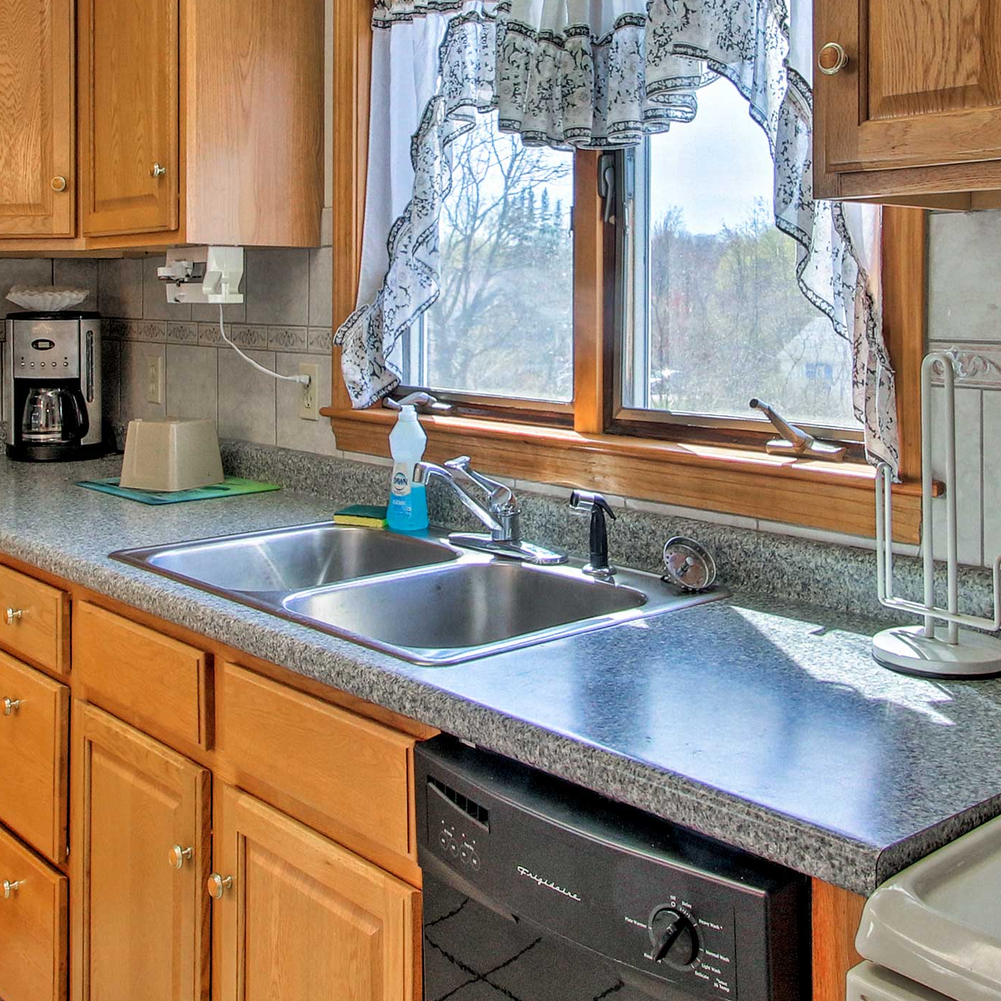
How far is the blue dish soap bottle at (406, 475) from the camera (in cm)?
227.5
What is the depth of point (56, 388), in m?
3.14
